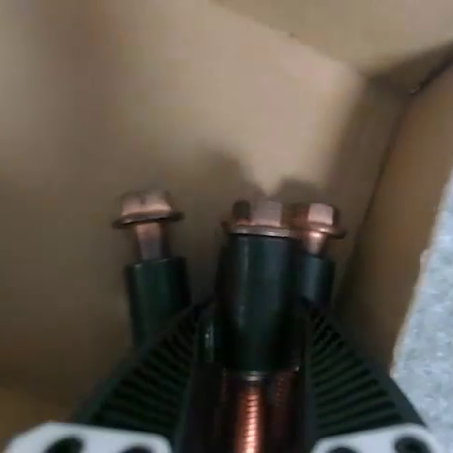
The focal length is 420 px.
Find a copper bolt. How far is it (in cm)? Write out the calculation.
Pixel: (148, 209)
Opposite edges: (137, 244), (158, 189)
Apparent size = √((158 - 137)² + (244 - 189)²) = 59 px
Physical size ≈ 1.7 cm
Depth = focal length × physical size / apparent size = 420 × 1.7 / 59 = 12.1 cm
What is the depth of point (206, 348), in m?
0.106
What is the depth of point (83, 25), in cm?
14.5
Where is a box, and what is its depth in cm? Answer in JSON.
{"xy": [222, 101], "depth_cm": 14.9}
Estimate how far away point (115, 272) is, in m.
0.138
